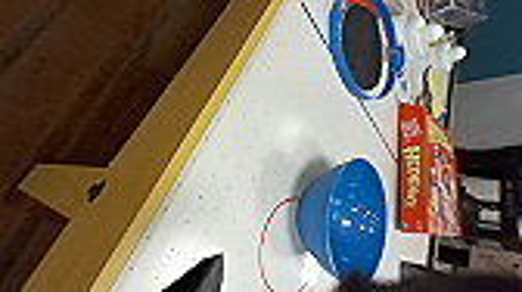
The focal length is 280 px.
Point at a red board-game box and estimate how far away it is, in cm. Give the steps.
Position in the image: (427, 187)
Endpoints: (428, 116), (428, 231)
Size in pixels = 231 - 116 = 115 px
Actual size ≈ 24.3 cm
Depth = focal length · actual size / size in pixels = 280 · 24.3 / 115 = 59.2 cm
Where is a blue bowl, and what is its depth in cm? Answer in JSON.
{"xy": [340, 209], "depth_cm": 41.9}
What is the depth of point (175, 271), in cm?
24.9
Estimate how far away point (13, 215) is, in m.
0.758
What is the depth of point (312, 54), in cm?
41.8
